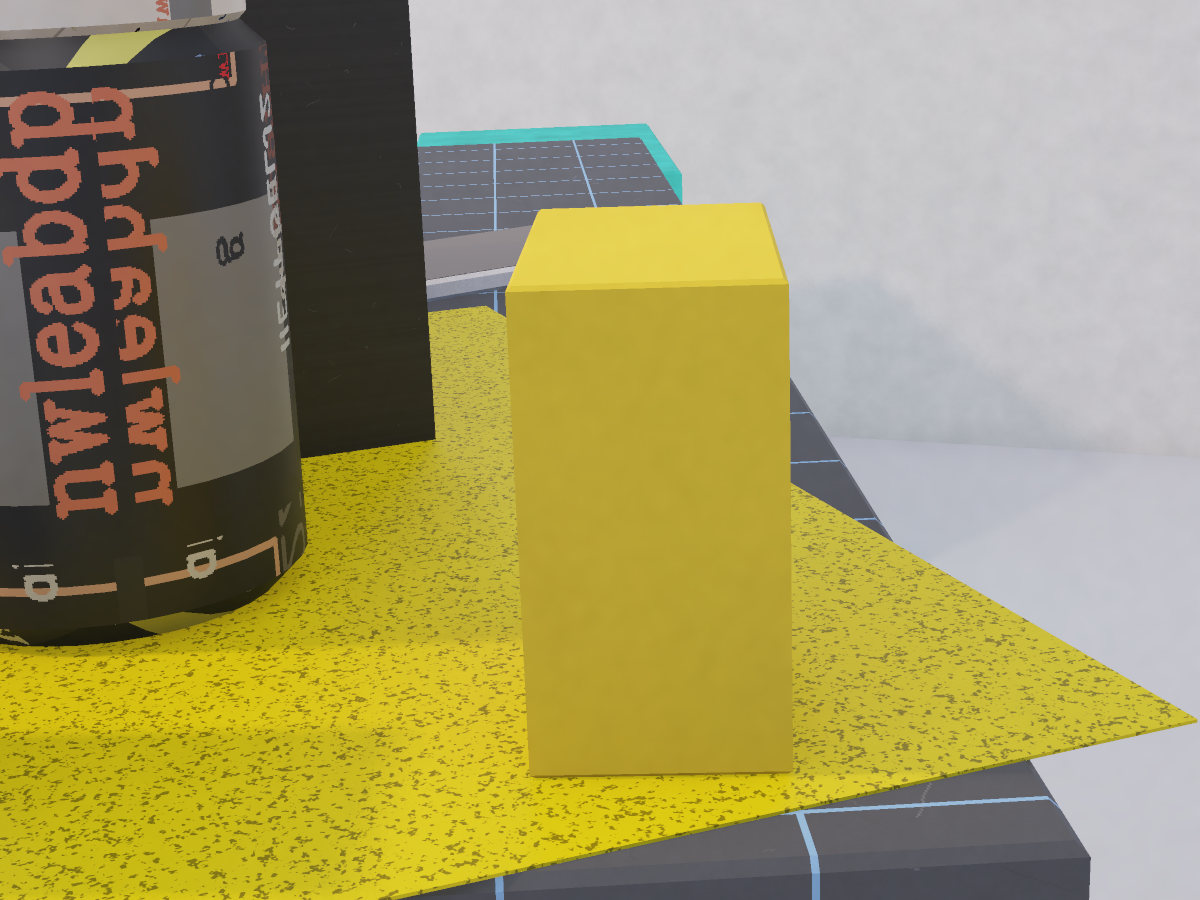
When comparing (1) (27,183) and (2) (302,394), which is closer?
(1) (27,183)

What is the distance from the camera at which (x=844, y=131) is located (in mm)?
3626

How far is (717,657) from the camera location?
1.019ft

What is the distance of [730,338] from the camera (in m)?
0.30

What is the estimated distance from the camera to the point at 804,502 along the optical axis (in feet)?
1.50

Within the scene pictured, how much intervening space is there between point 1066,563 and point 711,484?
284.7 cm

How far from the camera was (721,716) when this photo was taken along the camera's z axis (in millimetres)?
314

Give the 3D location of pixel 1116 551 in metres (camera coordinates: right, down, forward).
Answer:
(0.842, 0.165, 3.094)

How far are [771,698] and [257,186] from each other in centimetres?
15.4

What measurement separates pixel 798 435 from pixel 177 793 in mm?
242

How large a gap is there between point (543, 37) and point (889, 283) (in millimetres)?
841

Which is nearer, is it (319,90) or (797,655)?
(797,655)

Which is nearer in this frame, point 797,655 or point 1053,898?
point 1053,898

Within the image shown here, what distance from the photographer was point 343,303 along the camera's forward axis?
50.3 cm

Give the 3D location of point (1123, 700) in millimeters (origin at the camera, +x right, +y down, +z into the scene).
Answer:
(94, 45, 340)

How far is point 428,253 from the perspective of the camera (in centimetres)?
75.9

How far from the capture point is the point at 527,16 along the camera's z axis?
3.77 meters

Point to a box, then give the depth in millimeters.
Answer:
(653, 490), 303 millimeters
